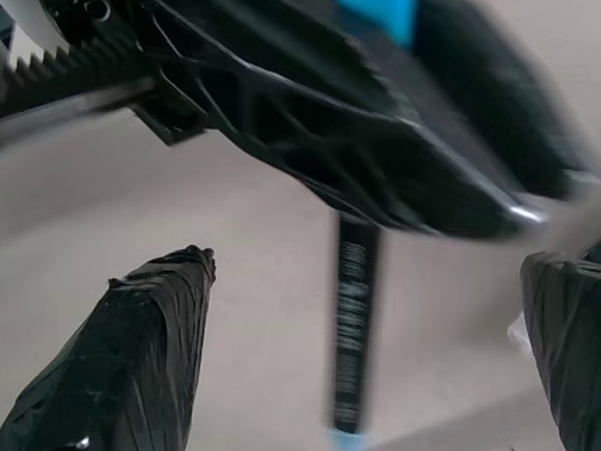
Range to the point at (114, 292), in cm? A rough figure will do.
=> 8
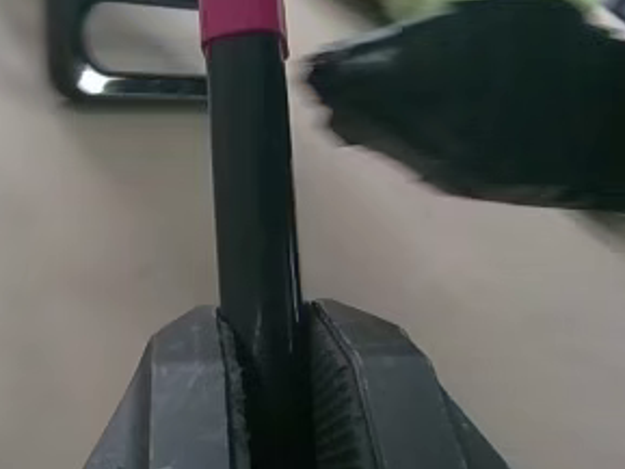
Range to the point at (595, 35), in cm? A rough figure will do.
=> 15
